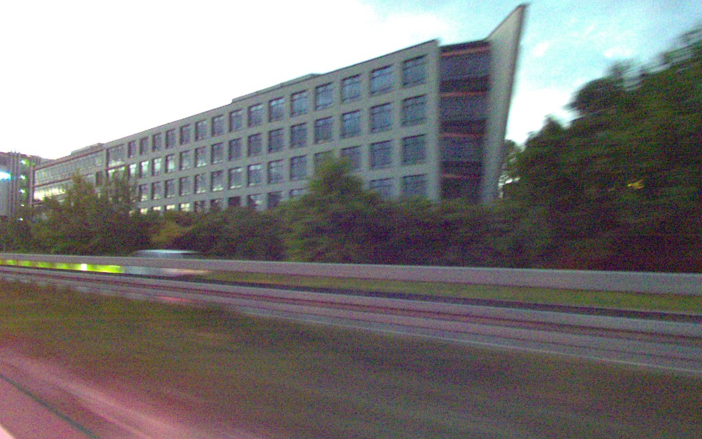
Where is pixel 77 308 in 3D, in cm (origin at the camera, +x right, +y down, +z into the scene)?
(-581, 182, 963)

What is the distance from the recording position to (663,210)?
68.2 feet

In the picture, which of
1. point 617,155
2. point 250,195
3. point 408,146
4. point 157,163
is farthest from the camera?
point 157,163

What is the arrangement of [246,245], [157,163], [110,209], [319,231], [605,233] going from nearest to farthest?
[605,233], [319,231], [246,245], [110,209], [157,163]

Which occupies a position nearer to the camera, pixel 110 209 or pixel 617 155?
pixel 617 155

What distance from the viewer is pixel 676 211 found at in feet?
71.1

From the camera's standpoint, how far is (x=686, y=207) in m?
19.7

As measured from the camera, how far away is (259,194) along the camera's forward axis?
5332 cm

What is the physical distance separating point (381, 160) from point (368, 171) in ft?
10.9

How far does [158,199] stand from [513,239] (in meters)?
52.5

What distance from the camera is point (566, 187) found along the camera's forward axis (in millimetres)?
27691

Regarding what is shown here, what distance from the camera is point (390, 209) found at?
3217 cm

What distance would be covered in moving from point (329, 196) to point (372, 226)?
3520 millimetres

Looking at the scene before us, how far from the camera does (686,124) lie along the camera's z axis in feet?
71.7

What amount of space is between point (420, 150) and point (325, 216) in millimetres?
19684

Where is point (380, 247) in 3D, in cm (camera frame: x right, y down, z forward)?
(186, 180, 3122)

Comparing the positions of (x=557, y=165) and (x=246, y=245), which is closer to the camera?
(x=557, y=165)

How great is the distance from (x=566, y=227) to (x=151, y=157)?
58.2 meters

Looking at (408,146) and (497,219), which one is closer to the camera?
(497,219)

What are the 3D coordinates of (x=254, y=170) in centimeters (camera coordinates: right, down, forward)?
(-1116, -547, 5434)

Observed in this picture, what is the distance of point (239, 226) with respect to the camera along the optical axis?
124 ft

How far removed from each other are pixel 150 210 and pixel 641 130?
52.0 m

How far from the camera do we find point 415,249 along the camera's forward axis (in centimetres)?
3118
